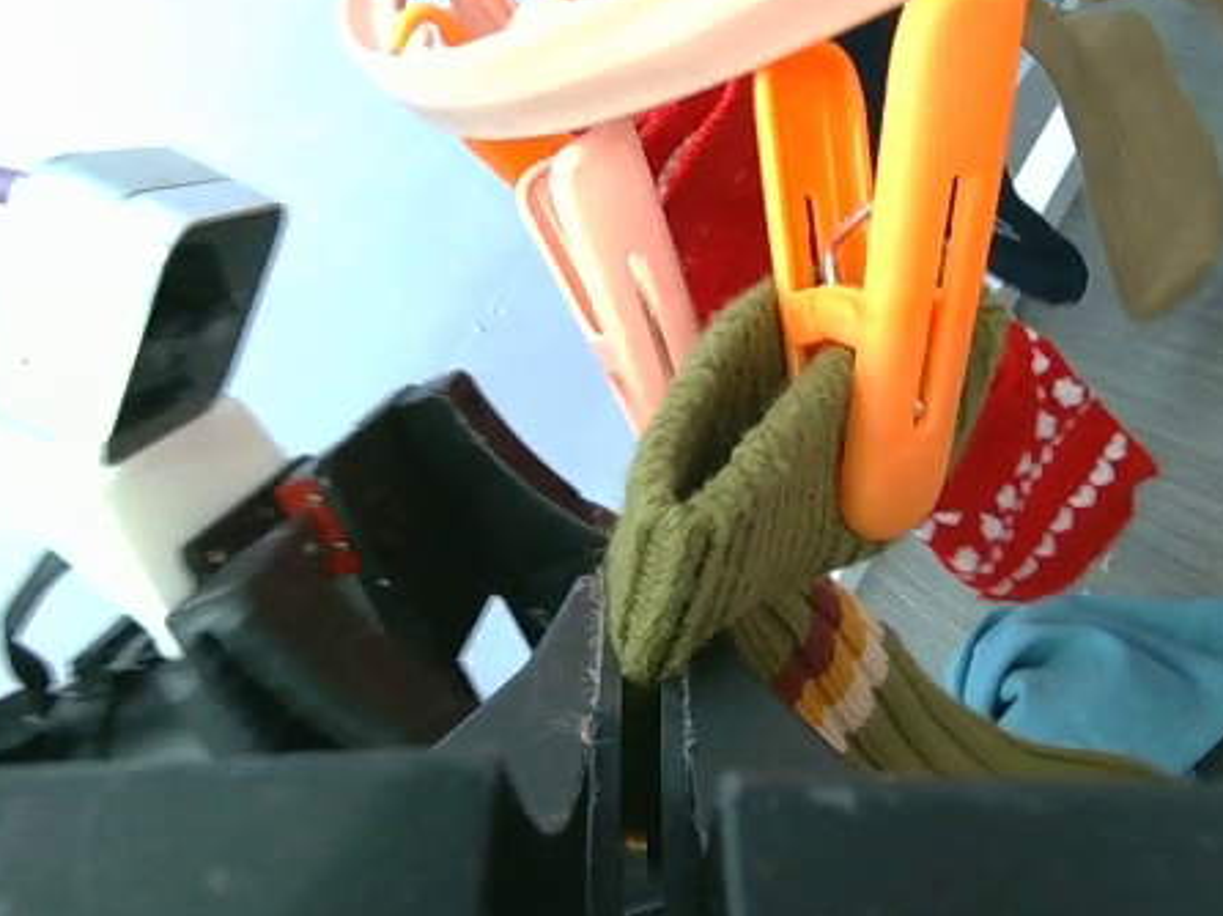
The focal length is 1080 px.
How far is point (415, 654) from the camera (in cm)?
20.5
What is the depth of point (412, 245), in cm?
59.9
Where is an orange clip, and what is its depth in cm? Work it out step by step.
Pixel: (878, 272)
Endpoints: (770, 216), (988, 244)
Size in pixels = √((988 - 770)² + (244 - 216)²) = 220 px
Real size ≈ 2.8 cm
Depth = focal length · real size / size in pixels = 1080 · 2.8 / 220 = 13.7 cm
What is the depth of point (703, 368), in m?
0.134
